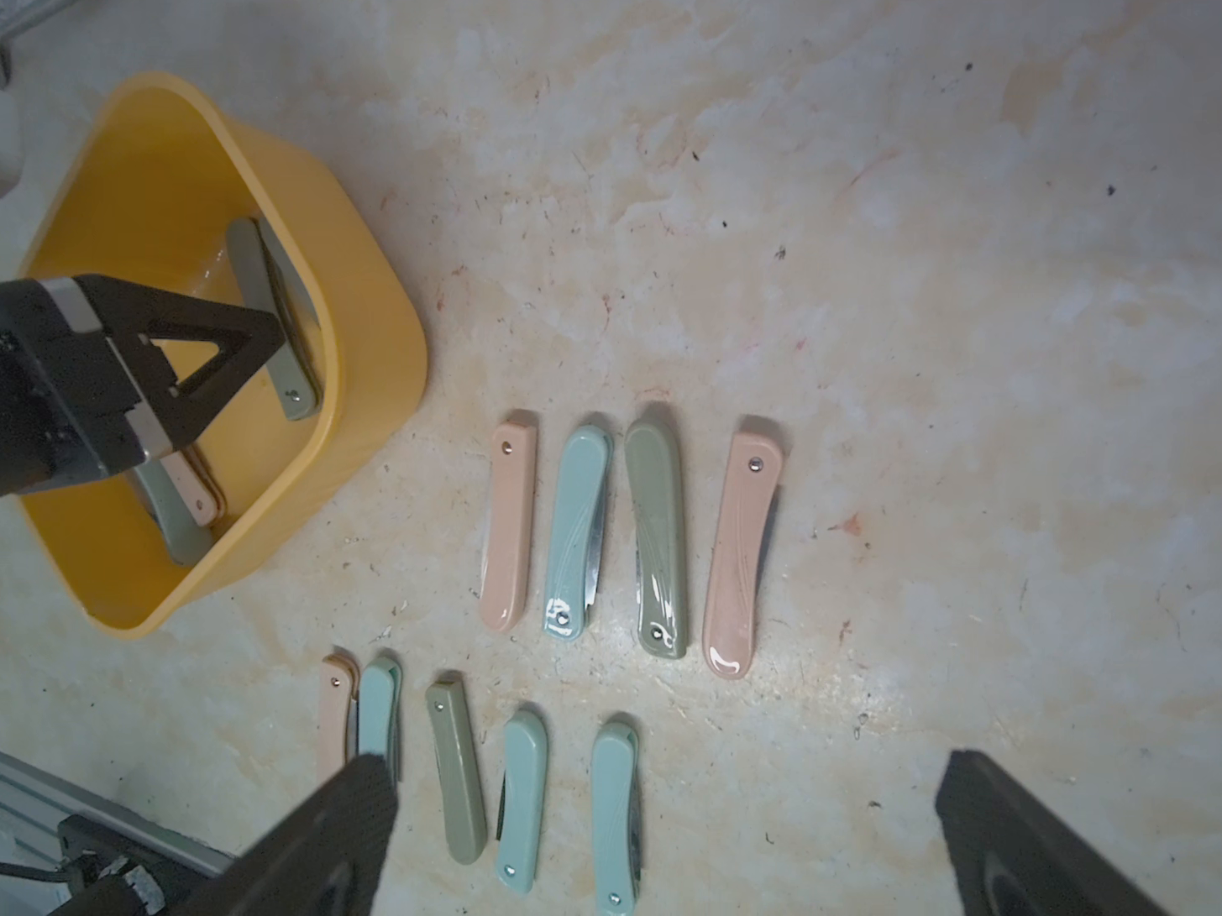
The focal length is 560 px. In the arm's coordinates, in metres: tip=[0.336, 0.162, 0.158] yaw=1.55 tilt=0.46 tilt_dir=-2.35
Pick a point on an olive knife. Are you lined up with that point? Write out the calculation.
Olive knife: pixel (180, 500)
Where the gripper would land: (798, 520)
Error right in the picture ~ -0.352 m
Error up in the picture ~ -0.018 m (as if seen from straight overhead; perspective puts the point's pixel above the landing spot)
Picture right, in the arm's axes = (cos(yaw), sin(yaw)) = (cos(1.55), sin(1.55)) = (0.021, 1.000)
Picture up, in the arm's axes = (-sin(yaw), cos(yaw)) = (-1.000, 0.021)
Move = error right * picture right + error up * picture up = -0.352 * (0.021, 1.000) + (-0.018) * (-1.000, 0.021) = (0.011, -0.352) m
Target = tip + move = (0.336, 0.162) + (0.011, -0.352) = (0.347, -0.190) m
Length of the move = sqrt(0.011**2 + (-0.352)**2) = 0.352 m
Lined up (within 0.02 m)? 0.352 >= 0.02, so no
